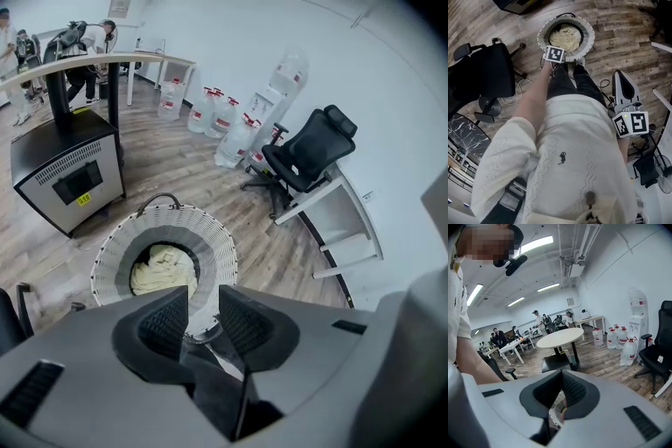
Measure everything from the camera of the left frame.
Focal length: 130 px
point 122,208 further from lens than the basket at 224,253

yep

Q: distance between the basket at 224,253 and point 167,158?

I get 1.151 meters.

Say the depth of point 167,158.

Estimated at 1.169 meters.

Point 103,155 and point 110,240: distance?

About 0.434 meters, straight-line.

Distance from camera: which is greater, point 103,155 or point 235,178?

Point 235,178 is more distant.

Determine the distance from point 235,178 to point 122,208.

About 1.207 meters.

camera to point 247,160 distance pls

Its depth is about 1.634 meters.

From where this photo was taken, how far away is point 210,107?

Around 1.410 meters.

